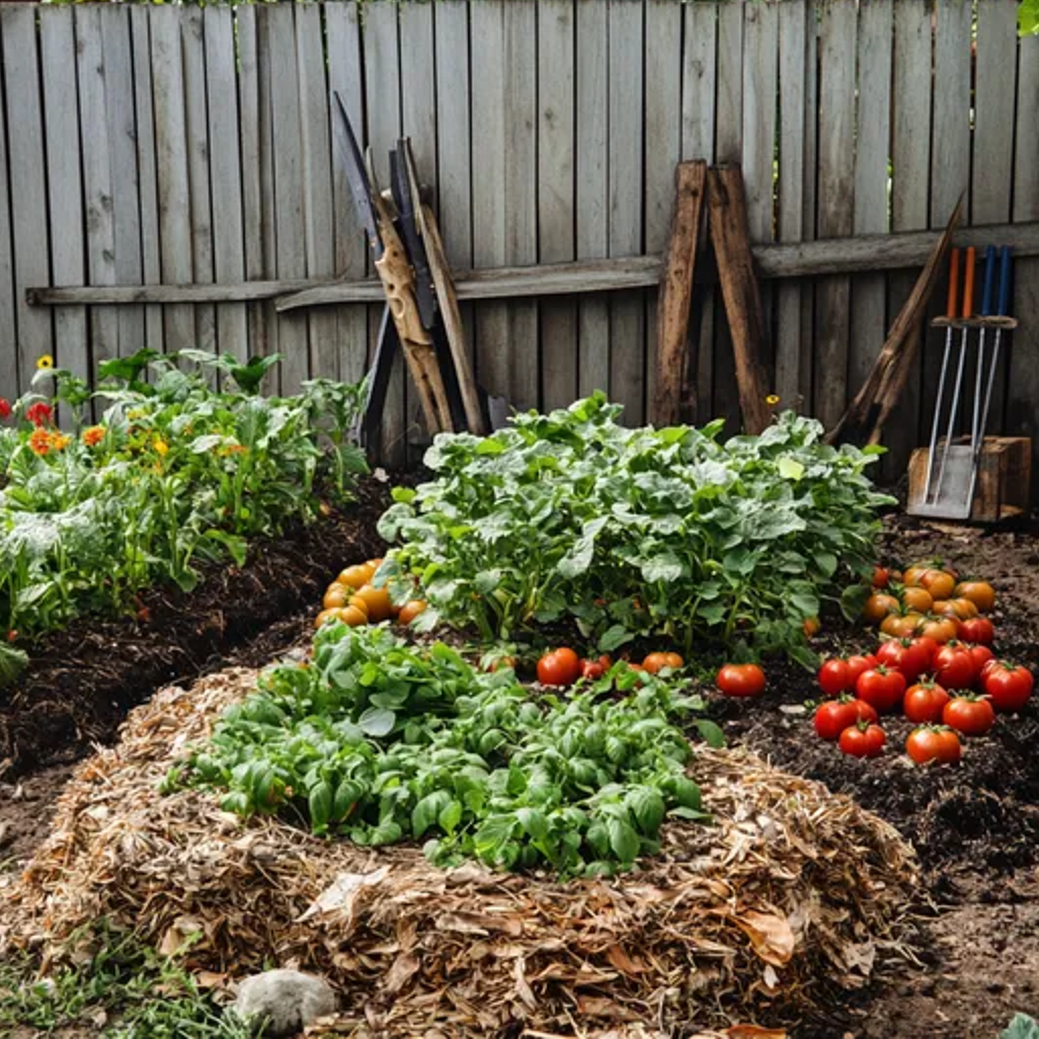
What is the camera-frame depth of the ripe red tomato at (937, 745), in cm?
402.3
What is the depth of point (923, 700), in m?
4.230
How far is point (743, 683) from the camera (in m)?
4.469
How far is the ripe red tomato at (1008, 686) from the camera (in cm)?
434.8
